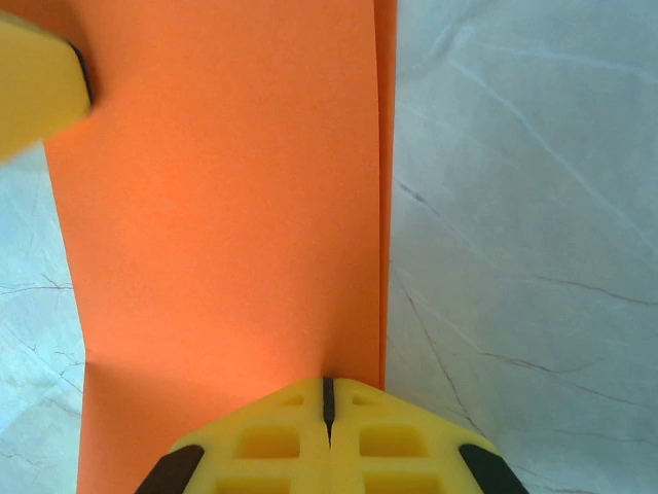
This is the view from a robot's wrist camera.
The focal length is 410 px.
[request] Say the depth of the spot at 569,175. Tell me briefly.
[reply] 5.9 cm, roughly.
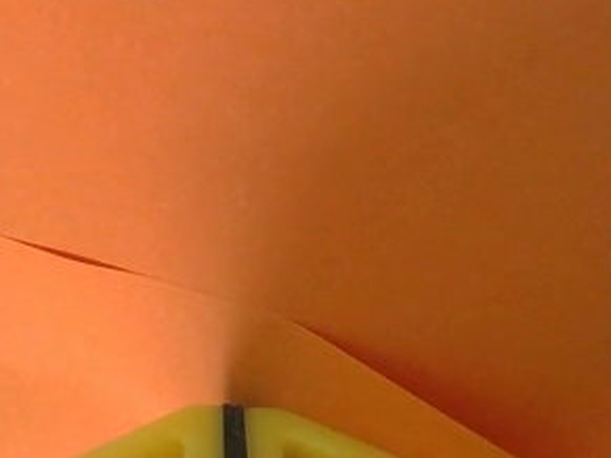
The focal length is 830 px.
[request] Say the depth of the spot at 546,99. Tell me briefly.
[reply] 6.2 cm, roughly.
